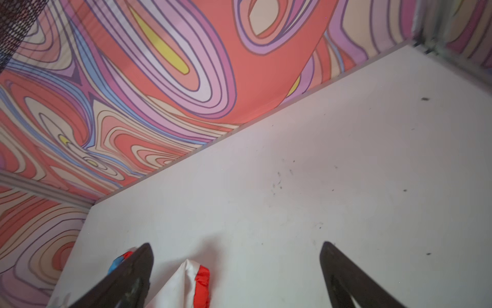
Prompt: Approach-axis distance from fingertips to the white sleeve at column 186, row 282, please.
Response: 97 mm

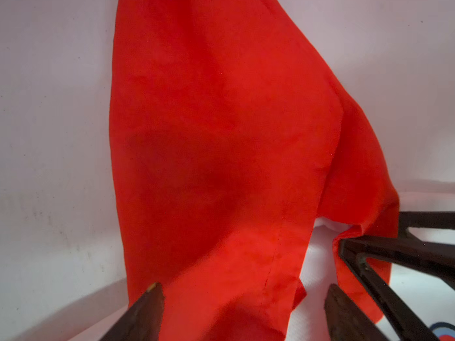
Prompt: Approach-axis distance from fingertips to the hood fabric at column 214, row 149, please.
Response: 81 mm

